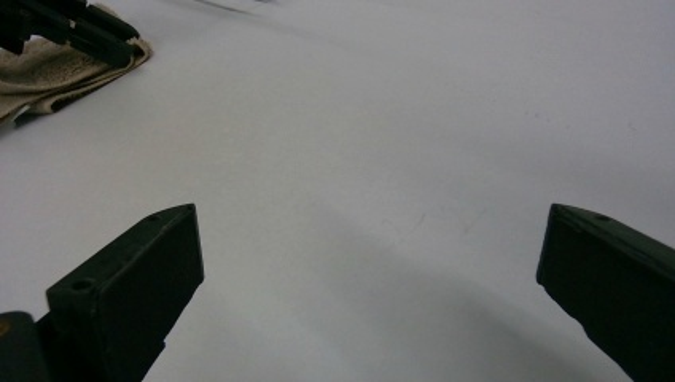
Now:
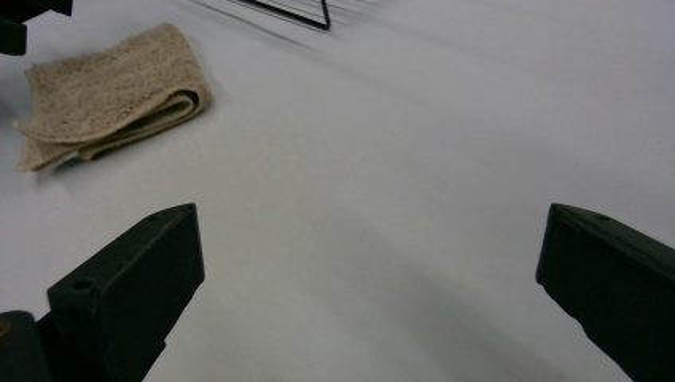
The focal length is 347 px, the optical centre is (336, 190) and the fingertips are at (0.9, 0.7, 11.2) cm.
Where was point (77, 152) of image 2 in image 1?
[29, 105]
